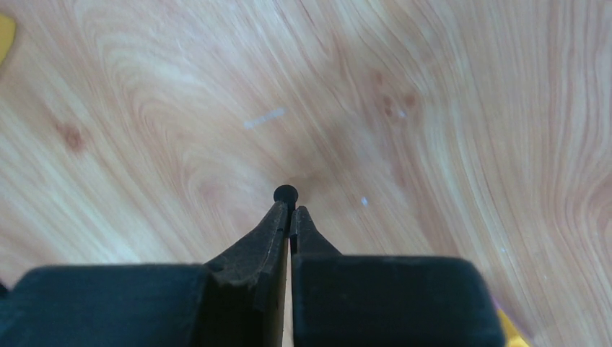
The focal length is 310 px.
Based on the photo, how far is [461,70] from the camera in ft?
0.472

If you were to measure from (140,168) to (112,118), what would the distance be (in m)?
0.029

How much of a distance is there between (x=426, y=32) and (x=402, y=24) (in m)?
0.011

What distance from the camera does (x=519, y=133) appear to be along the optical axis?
15.4cm

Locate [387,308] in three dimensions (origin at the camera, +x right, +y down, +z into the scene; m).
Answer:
(0.008, 0.013, 0.030)

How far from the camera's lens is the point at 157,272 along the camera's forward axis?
0.108ft

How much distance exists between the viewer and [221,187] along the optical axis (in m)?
0.171

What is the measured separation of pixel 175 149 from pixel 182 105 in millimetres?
24

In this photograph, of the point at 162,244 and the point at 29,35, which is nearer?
the point at 29,35

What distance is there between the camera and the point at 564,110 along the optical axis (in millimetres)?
149

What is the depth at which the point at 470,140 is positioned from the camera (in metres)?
0.156

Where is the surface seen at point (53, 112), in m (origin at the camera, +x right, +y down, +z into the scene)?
(-0.129, -0.031, 0.159)

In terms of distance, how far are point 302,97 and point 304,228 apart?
7.1cm

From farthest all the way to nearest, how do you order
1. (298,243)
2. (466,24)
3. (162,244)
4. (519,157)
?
(162,244) > (519,157) > (466,24) > (298,243)

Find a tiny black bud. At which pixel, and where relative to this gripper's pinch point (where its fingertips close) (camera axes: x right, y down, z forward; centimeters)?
[285, 194], offset (-0.3, -0.6, 1.6)

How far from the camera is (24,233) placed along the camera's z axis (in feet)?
0.617

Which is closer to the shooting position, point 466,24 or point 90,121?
point 466,24

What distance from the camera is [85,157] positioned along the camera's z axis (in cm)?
16.7
